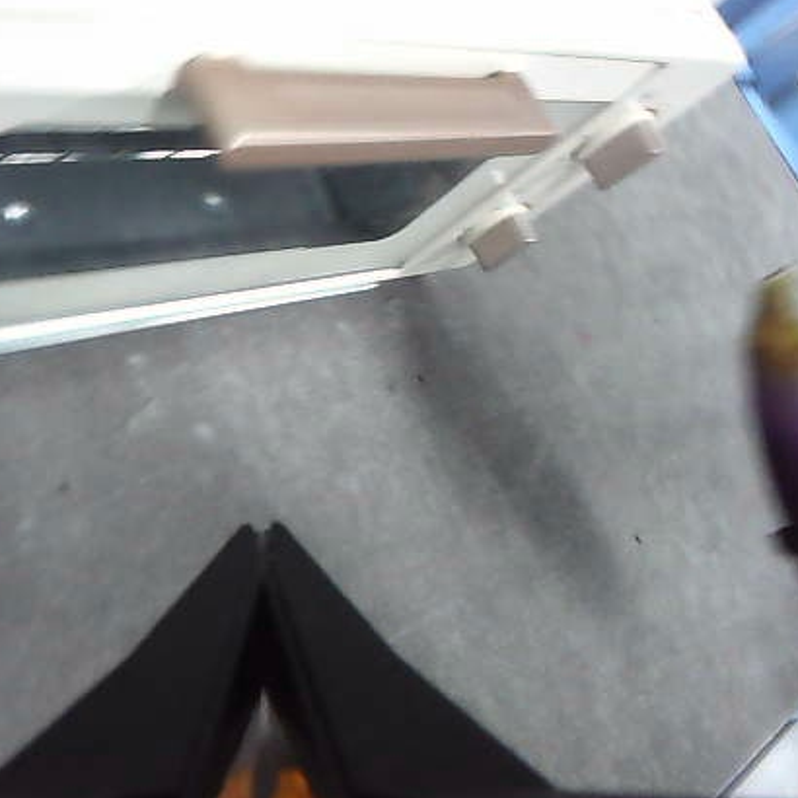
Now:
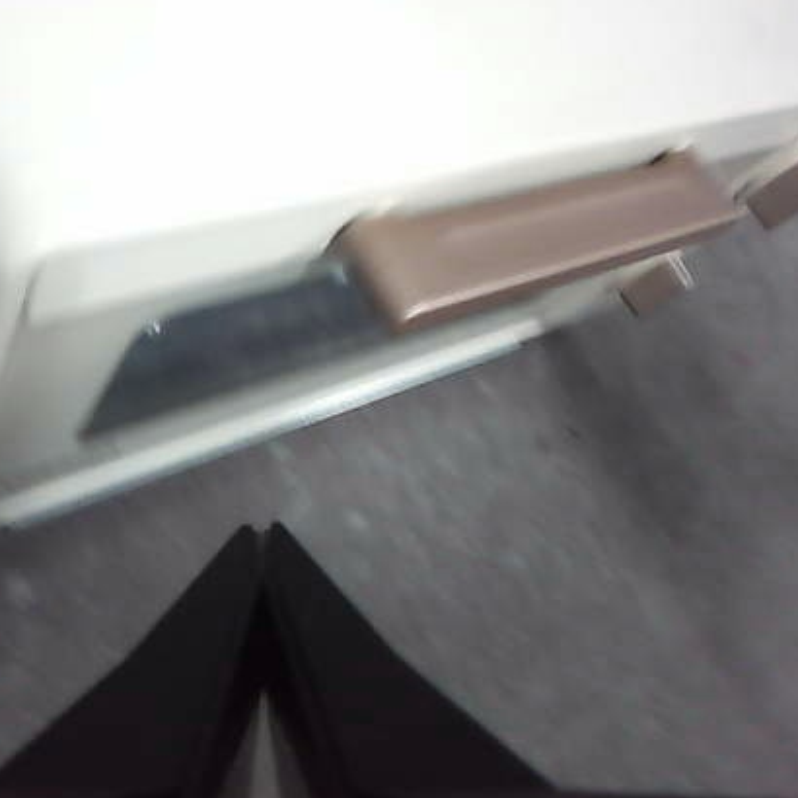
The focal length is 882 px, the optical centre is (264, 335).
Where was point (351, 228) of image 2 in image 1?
[192, 65]
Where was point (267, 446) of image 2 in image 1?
[123, 349]
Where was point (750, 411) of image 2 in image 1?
[585, 382]
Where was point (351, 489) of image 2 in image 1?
[201, 401]
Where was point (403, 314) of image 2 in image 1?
[231, 141]
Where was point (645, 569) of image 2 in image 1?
[472, 507]
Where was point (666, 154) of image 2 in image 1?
[498, 74]
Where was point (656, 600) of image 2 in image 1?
[480, 535]
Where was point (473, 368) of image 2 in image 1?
[334, 309]
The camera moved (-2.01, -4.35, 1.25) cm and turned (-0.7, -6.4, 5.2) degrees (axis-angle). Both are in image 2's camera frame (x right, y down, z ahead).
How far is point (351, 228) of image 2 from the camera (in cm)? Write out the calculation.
Same point in image 1: (192, 65)
Lens distortion: small
With the camera's turn undone = (192, 65) rotated by (0.7, 6.4, -5.2) degrees = (266, 58)
Disparity in y = 58 - 228 = -170 px
Pixels from centre = 58 - 335 = -277 px
Depth = (focal length * move down - pixels from centre * move ahead) / disparity = (882 * (-4.35) - (-277) * 1.25) / (-170) = (-3836.7 - (-346.25)) / (-170) = -3490.45 / (-170) = 20.5 cm
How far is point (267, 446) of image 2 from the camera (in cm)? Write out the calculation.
Same point in image 1: (123, 349)
Lens distortion: small
With the camera's turn undone = (123, 349) rotated by (0.7, 6.4, -5.2) degrees = (224, 346)
Disparity in y = 346 - 446 = -100 px
Pixels from centre = 346 - 335 = 11 px
Depth = (focal length * move down - pixels from centre * move ahead) / disparity = (882 * (-4.35) - 11 * 1.25) / (-100) = (-3836.7 - 13.75) / (-100) = -3850.45 / (-100) = 38.5 cm
